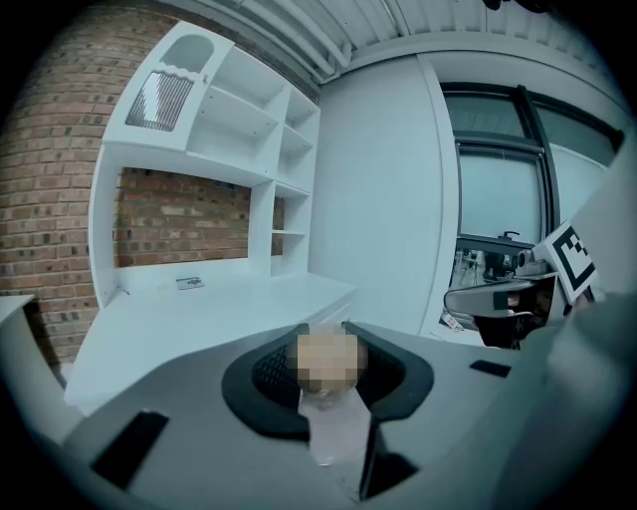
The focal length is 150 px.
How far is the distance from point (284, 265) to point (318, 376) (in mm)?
1009

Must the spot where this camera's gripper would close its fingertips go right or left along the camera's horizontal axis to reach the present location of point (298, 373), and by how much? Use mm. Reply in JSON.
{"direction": "left", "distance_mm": 20}

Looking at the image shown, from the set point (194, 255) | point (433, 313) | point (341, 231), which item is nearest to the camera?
point (194, 255)

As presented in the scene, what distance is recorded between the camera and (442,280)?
2.448ft

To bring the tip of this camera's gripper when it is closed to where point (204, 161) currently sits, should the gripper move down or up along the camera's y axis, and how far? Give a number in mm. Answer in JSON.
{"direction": "up", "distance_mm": 399}

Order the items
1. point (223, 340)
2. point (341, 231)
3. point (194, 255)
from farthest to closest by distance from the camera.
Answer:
point (341, 231), point (194, 255), point (223, 340)

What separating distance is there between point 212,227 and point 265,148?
1.701 ft

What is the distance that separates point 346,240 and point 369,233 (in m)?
0.18

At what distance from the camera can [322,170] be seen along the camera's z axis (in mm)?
1192

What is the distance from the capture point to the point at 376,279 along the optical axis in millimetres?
992

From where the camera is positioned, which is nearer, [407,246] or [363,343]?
[363,343]

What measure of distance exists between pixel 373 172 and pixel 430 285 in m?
0.84

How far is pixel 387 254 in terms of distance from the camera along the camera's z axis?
94.2cm

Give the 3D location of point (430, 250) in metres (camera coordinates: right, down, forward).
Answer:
(0.671, -0.020, 0.792)

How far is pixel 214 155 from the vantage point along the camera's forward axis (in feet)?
1.95

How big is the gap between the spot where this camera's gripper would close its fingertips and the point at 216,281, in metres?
0.71

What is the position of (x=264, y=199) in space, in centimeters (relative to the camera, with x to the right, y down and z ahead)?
(-28.4, -27.8, 72.0)

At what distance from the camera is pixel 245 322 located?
1.190ft

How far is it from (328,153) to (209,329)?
137.8cm

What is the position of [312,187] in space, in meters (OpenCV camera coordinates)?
(-0.048, -0.414, 0.893)

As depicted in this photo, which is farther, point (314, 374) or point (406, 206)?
point (406, 206)

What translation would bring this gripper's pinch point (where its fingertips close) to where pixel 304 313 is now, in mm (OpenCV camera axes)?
(-57, 133, 340)

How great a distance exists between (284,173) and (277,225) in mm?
379

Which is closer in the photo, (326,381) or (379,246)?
(326,381)

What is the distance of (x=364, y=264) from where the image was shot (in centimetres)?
103.6

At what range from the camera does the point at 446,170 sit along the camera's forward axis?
2.211 ft

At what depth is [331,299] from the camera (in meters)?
0.58
